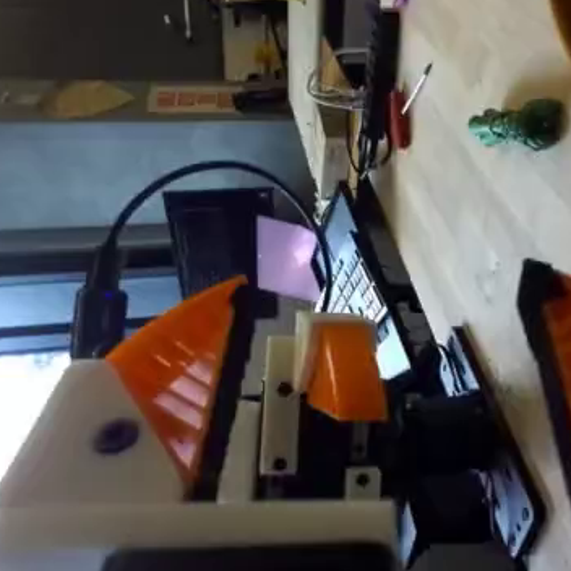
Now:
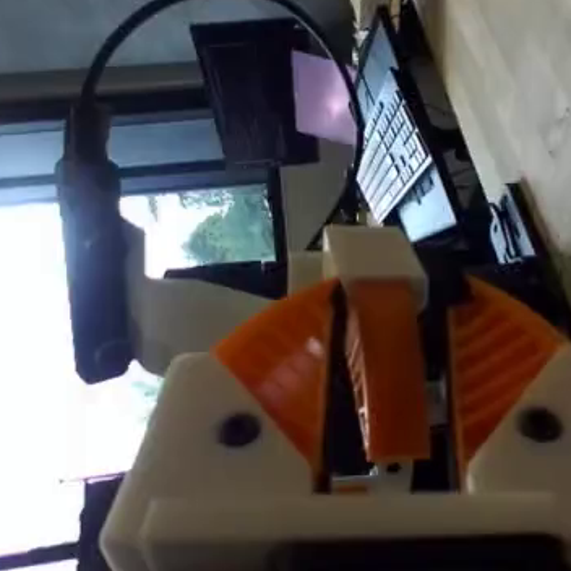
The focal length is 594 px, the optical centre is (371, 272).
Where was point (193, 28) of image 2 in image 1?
[166, 194]
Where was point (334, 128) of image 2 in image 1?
[296, 286]
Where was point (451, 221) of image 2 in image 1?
[405, 366]
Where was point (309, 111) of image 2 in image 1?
[271, 269]
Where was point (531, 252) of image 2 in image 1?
[475, 386]
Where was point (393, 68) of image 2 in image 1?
[352, 231]
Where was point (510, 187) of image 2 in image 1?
[455, 330]
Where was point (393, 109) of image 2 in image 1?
[352, 266]
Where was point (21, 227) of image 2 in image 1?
out of view
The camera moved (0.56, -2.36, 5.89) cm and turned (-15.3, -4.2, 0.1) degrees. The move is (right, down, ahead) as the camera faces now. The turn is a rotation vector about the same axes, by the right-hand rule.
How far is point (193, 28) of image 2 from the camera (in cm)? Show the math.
Same point in image 1: (166, 194)
Lens distortion: small
With the camera's turn undone = (166, 194) rotated by (15.3, 4.2, -0.1) degrees = (200, 27)
Disparity in x = 200 - 193 = 7 px, too small to triangulate
Depth by eye: about 196.7 cm
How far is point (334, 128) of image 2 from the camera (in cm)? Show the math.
Same point in image 1: (296, 286)
Lens distortion: small
With the camera's turn undone = (296, 286) rotated by (15.3, 4.2, -0.1) degrees = (338, 125)
Disparity in x = 338 - 334 = 4 px, too small to triangulate
Depth by eye: about 222.3 cm
